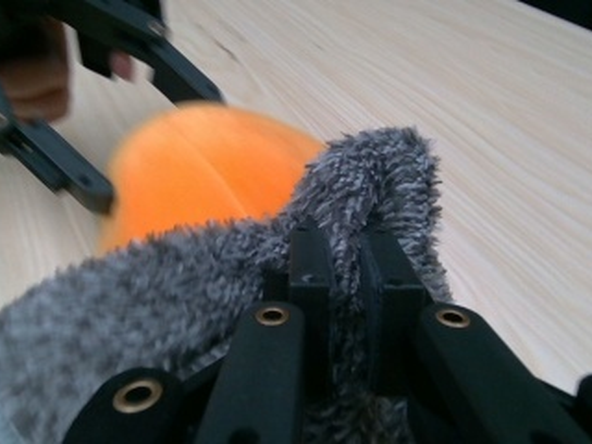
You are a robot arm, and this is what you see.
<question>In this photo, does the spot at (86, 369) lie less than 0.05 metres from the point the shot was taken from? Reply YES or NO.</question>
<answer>NO.</answer>
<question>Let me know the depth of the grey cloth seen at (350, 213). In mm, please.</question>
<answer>Approximately 104 millimetres.</answer>
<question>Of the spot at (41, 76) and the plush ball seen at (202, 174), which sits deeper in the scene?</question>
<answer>It would be the spot at (41, 76).</answer>
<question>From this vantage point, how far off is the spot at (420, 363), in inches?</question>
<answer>Roughly 2.6 inches from the viewpoint.</answer>
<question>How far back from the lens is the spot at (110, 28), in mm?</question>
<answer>Approximately 170 millimetres.</answer>
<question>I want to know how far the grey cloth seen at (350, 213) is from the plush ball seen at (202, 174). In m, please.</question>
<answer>I'd say 0.049 metres.</answer>
